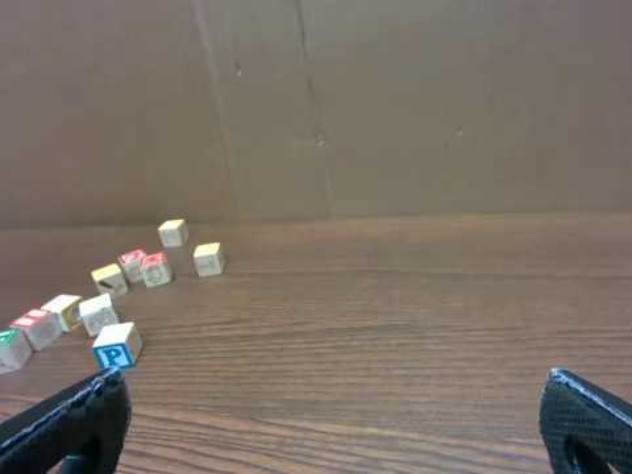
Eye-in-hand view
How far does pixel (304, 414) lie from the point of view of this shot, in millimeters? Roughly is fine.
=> 322
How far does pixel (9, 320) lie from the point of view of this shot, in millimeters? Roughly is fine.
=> 517
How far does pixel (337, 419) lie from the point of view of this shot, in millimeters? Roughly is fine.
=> 314
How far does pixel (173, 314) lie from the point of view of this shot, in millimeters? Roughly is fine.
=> 477
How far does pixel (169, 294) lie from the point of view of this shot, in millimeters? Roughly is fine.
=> 518
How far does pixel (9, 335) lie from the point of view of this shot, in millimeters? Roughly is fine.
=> 428
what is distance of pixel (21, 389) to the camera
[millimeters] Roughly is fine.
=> 400
